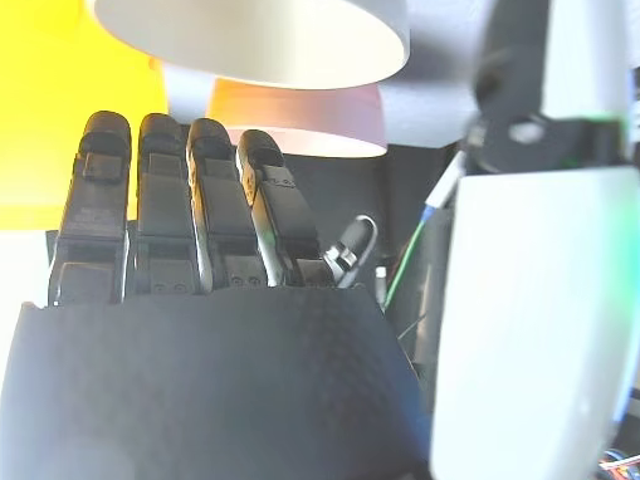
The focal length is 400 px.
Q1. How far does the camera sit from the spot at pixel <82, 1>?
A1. ~21 cm

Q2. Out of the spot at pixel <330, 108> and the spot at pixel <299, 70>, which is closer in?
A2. The spot at pixel <299, 70>

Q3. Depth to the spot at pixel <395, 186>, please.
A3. ~90 cm

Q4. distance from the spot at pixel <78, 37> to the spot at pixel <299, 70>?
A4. ~11 cm

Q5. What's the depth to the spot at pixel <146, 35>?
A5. ~18 cm

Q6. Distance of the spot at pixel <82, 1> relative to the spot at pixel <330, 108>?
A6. ~15 cm

